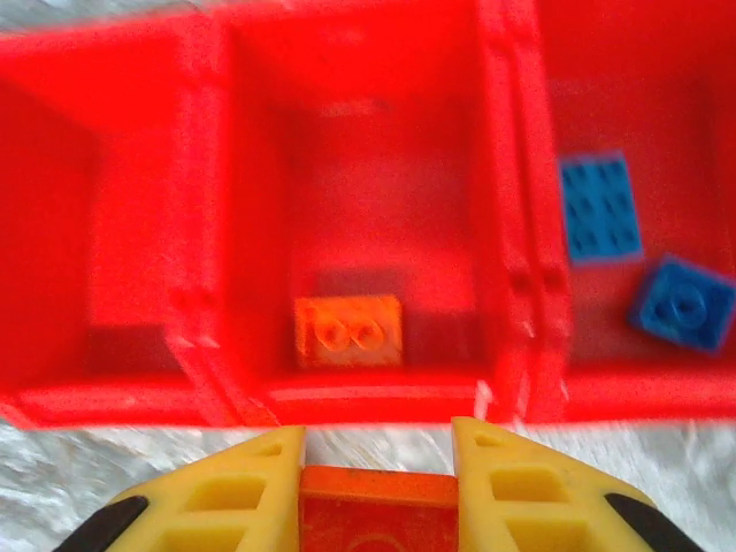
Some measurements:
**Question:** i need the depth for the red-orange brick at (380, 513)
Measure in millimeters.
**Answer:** 75

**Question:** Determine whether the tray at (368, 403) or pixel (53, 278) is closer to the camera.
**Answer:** tray at (368, 403)

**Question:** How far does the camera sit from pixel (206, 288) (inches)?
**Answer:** 6.6

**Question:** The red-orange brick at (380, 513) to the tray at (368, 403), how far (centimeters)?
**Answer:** 11.3

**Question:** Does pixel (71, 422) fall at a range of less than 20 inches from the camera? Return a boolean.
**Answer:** True

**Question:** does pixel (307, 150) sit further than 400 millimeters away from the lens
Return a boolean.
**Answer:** False

